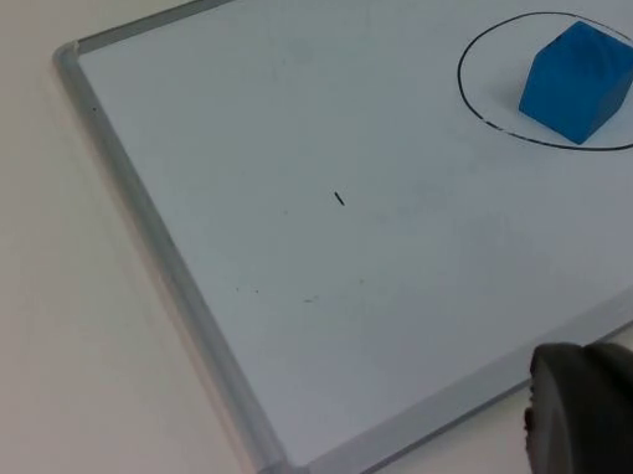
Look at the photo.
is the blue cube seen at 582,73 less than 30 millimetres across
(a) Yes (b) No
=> (b) No
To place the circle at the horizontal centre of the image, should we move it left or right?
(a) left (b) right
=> (a) left
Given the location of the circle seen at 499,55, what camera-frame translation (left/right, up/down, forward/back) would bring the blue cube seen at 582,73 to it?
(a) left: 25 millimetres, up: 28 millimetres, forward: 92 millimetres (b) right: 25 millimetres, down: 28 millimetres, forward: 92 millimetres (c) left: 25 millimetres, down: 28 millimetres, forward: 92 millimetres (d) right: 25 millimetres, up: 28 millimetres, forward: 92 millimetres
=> (a) left: 25 millimetres, up: 28 millimetres, forward: 92 millimetres
